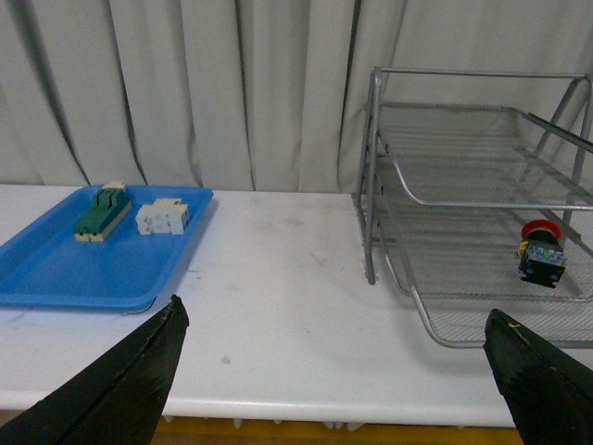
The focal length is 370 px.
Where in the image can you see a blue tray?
(84,269)

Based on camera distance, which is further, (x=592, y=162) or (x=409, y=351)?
(x=592, y=162)

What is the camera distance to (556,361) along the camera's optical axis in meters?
0.077

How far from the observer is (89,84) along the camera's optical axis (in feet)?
2.077

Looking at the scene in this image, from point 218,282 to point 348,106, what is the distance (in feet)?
1.229

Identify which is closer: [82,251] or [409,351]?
[409,351]

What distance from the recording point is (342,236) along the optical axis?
0.619 m

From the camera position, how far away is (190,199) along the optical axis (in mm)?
703

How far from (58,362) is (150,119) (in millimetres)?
435

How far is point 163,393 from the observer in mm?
88

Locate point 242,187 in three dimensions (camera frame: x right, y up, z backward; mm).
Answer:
(-109, 81, -748)

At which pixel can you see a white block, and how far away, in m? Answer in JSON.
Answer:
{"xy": [164, 216], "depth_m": 0.601}

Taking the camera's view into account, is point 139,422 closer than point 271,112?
Yes

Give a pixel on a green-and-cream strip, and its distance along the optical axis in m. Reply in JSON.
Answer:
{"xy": [102, 212], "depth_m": 0.624}

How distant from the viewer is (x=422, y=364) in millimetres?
399

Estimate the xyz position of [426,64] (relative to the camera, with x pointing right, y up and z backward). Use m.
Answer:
(0.216, 0.271, -0.609)

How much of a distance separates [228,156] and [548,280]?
0.542m

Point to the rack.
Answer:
(463, 198)

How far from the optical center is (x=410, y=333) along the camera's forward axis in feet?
1.440

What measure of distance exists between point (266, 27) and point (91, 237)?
17.08 inches

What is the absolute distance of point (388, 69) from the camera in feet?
1.873

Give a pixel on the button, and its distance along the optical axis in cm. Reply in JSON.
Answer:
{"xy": [541, 255], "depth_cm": 37.3}
